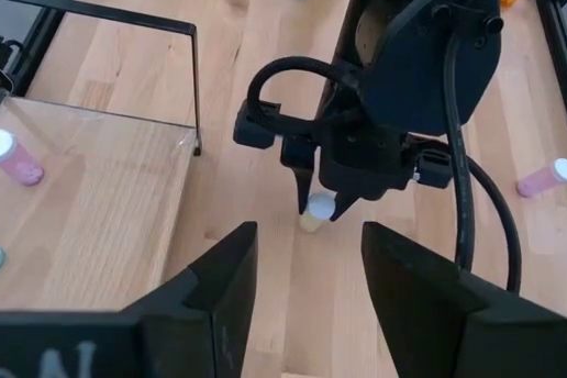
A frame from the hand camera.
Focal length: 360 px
(1) Looking at this photo, which side of the pink bottle seen at column 0, row 148 holds the yellowish bottle seen at column 320, row 209, left or right?
A: left
B: right
Solution: B: right
(2) If I tell a helper to swap the yellowish bottle seen at column 320, row 209 with the pink bottle seen at column 0, row 148, in which direction would they carry the yellowish bottle seen at column 320, row 209 across the image, right or left?
A: left
B: right
Solution: A: left
(3) Trimming the image upward from its lower edge, which of the yellowish bottle seen at column 320, row 209 or the pink bottle seen at column 0, row 148 is the last to be trimmed off?
A: the pink bottle
B: the yellowish bottle
Solution: A: the pink bottle
